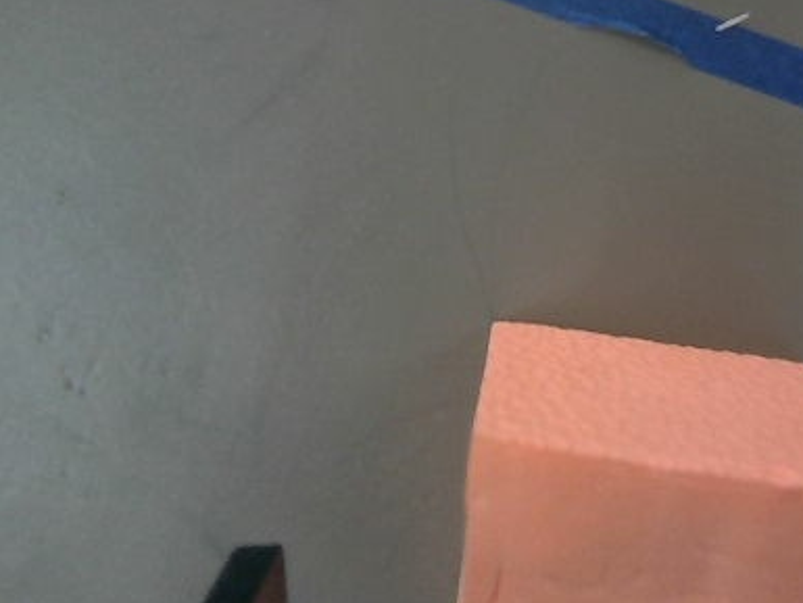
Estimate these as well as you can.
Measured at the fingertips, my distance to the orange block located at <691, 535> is 43 millimeters.
